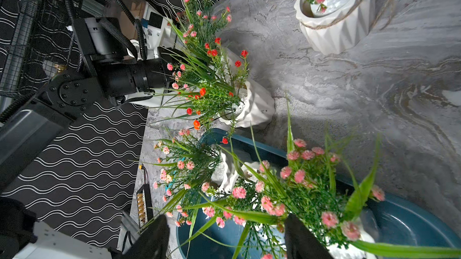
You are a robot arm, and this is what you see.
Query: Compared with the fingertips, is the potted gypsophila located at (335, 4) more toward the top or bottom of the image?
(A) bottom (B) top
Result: B
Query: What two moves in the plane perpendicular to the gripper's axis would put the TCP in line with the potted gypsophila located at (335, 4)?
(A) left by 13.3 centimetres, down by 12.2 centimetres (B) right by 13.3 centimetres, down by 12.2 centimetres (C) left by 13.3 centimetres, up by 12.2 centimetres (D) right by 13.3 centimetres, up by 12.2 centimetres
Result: D
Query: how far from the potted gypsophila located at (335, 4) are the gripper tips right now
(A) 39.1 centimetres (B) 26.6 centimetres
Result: B
